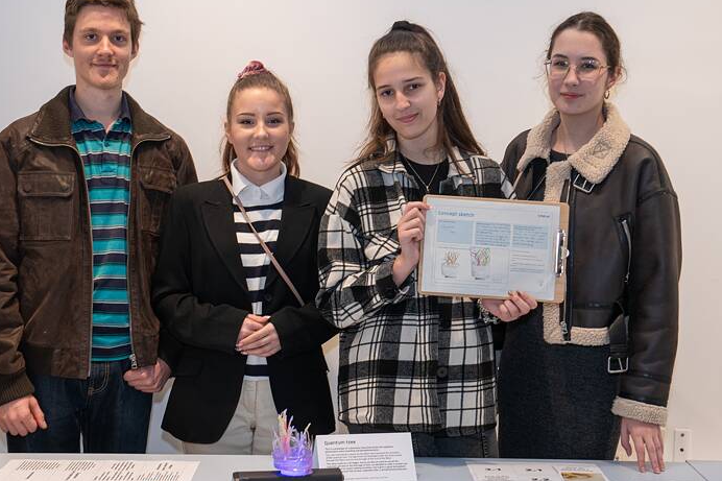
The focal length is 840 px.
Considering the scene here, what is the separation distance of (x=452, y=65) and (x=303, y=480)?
2.19 meters

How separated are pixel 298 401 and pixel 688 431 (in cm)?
206

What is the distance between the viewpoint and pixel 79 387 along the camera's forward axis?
2657 millimetres

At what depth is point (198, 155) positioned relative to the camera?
12.2 ft

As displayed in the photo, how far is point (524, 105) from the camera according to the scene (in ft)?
12.3

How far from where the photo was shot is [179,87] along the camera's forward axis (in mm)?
3673

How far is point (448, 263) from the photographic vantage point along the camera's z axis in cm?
226

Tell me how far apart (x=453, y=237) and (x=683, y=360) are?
200cm

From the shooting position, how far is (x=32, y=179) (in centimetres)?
262

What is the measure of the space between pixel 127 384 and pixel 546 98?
2.19 m

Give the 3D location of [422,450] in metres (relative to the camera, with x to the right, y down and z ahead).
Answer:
(0.18, 0.61, 2.44)

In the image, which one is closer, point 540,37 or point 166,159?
point 166,159

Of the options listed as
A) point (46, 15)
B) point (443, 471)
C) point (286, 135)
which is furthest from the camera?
point (46, 15)

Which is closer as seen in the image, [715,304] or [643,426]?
[643,426]

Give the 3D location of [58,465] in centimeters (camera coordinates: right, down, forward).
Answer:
(-83, 62, 230)

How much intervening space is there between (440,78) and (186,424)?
128 centimetres

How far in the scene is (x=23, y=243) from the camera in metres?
2.64

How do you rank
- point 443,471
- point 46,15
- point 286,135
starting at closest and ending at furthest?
point 443,471
point 286,135
point 46,15

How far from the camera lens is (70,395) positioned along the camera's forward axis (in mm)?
2667

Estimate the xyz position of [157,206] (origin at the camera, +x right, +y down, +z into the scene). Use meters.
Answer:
(-0.67, -0.11, 2.77)

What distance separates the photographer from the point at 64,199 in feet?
8.60

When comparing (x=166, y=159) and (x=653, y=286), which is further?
(x=166, y=159)

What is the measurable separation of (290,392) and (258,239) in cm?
48
